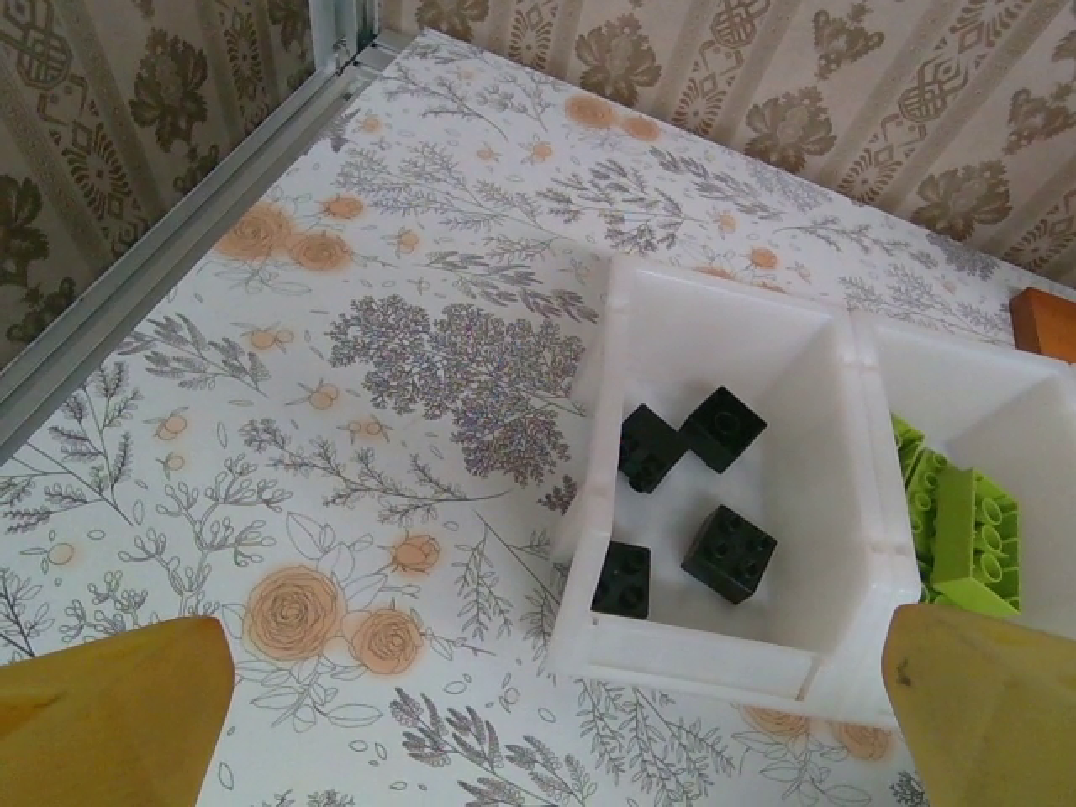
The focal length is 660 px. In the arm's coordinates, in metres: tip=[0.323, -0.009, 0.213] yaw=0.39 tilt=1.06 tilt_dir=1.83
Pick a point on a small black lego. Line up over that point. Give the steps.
Small black lego: at (622, 596)
Going straight down, the gripper lands at: (443, 771)
Gap right in the image ~ 0.070 m
Gap up in the image ~ 0.066 m
Image right, in the arm's axes = (cos(yaw), sin(yaw)) = (cos(0.39), sin(0.39)) = (0.925, 0.380)
Image up, in the arm's axes = (-sin(yaw), cos(yaw)) = (-0.380, 0.925)
Move = gap right * image right + gap up * image up = 0.070 * (0.925, 0.380) + 0.066 * (-0.380, 0.925) = (0.040, 0.088) m
New position = tip + move = (0.323, -0.009) + (0.040, 0.088) = (0.363, 0.079) m
Length of the move = sqrt(0.040**2 + 0.088**2) = 0.097 m
Already lined up (within 0.02 m)? 0.097 >= 0.02, so no
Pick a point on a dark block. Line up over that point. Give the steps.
Dark block: at (730, 550)
Going straight down, the gripper lands at: (443, 771)
Gap right in the image ~ 0.123 m
Gap up in the image ~ 0.090 m
Image right, in the arm's axes = (cos(yaw), sin(yaw)) = (cos(0.39), sin(0.39)) = (0.925, 0.380)
Image up, in the arm's axes = (-sin(yaw), cos(yaw)) = (-0.380, 0.925)
Move = gap right * image right + gap up * image up = 0.123 * (0.925, 0.380) + 0.090 * (-0.380, 0.925) = (0.080, 0.130) m
New position = tip + move = (0.323, -0.009) + (0.080, 0.130) = (0.403, 0.121) m
Length of the move = sqrt(0.080**2 + 0.130**2) = 0.153 m
Already lined up (within 0.02 m)? 0.153 >= 0.02, so no
